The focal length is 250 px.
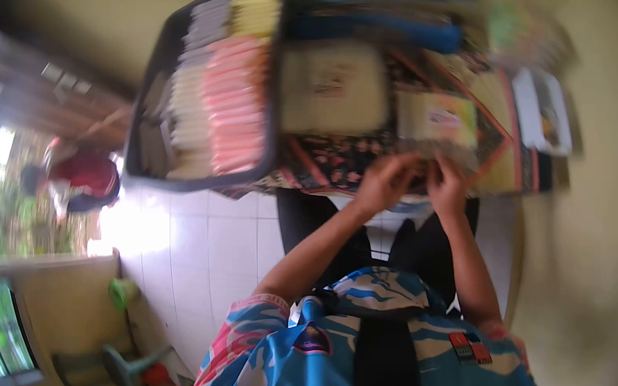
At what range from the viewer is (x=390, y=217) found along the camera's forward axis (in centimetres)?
110.5

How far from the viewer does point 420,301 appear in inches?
15.60

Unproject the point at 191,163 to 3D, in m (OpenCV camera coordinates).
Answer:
(-0.238, -0.059, 0.451)

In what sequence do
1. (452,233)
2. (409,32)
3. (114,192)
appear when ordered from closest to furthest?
(452,233), (409,32), (114,192)

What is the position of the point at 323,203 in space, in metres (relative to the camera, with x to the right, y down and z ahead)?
(0.048, 0.035, 0.820)

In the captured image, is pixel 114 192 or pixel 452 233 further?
pixel 114 192

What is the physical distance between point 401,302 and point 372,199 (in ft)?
0.602

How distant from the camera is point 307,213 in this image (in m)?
0.738

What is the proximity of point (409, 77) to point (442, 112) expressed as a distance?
120 mm

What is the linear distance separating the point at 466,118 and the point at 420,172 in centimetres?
16.5

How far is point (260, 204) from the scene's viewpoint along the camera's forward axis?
4.061ft

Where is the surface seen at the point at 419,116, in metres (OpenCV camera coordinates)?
(0.219, -0.154, 0.436)

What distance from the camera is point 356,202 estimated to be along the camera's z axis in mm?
426

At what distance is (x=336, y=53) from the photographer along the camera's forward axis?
49.5 cm

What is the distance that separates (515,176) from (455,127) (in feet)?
0.673

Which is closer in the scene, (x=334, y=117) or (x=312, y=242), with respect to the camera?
(x=312, y=242)

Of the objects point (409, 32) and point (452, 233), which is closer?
point (452, 233)

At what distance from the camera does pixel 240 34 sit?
416 millimetres

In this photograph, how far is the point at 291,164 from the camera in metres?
0.490

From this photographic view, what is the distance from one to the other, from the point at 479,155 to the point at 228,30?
60.5 centimetres

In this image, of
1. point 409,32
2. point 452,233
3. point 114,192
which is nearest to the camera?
point 452,233

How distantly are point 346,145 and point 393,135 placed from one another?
3.92 inches

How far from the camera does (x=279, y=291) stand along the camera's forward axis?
41.0 cm
